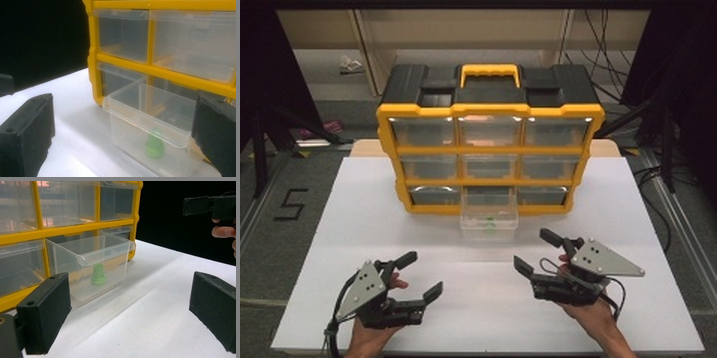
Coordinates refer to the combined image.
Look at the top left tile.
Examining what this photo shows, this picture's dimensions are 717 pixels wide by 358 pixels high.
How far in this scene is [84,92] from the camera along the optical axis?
1.662 feet

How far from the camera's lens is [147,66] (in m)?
0.322

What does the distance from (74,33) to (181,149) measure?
504 millimetres

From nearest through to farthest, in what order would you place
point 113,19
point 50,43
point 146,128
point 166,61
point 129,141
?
point 146,128, point 129,141, point 166,61, point 113,19, point 50,43

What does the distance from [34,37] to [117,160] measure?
0.402m

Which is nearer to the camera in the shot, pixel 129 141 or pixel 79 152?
pixel 129 141

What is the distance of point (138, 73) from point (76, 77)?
0.305 m

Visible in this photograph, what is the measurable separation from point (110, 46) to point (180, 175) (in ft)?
0.802

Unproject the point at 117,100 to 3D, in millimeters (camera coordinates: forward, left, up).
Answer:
(281, 1, -16)

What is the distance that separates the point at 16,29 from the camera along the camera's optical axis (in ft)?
1.607

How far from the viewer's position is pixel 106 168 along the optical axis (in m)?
0.287

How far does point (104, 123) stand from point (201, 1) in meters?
0.255

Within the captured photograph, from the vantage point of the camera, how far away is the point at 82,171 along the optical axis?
28.0 centimetres

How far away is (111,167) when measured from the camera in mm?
288

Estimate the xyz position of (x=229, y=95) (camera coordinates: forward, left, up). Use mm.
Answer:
(244, -130, -8)

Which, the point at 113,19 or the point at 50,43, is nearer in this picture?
the point at 113,19

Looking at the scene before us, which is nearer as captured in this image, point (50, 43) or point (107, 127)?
point (107, 127)

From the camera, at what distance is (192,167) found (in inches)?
9.25

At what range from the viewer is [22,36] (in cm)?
50.5

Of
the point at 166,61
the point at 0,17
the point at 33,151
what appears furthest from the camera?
the point at 0,17

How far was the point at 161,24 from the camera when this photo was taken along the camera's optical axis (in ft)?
0.941

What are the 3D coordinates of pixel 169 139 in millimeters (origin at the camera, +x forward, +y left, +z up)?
(201, -50, -51)

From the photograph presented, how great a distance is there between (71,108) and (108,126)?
0.355 ft
